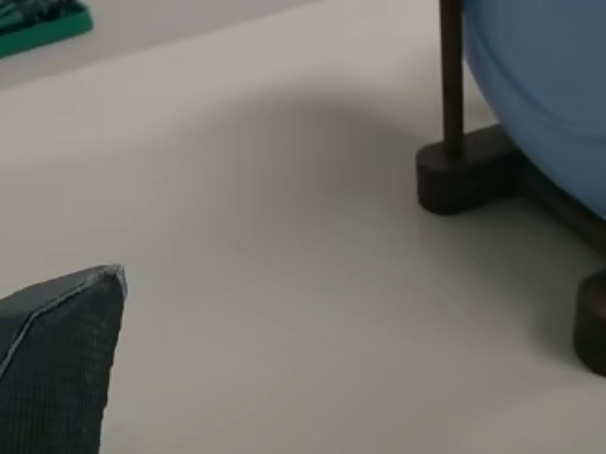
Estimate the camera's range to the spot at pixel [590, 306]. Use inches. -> Roughly 7.3 inches.
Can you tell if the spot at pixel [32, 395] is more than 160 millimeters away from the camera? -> No.
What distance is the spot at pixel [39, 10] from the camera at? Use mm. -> Roughly 511 millimeters.
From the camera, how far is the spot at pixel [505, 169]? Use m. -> Roughly 0.257 meters.
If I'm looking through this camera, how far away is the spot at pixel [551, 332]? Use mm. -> Roughly 203 millimeters.
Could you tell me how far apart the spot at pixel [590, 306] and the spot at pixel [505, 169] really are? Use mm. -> Roughly 82 millimeters.
